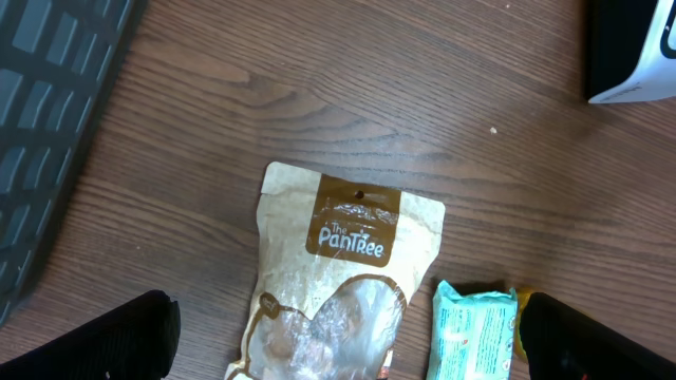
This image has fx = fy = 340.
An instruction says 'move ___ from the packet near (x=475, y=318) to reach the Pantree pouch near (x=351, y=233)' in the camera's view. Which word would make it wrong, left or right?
Right
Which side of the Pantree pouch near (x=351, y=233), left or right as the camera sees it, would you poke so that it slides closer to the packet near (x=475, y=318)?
Left
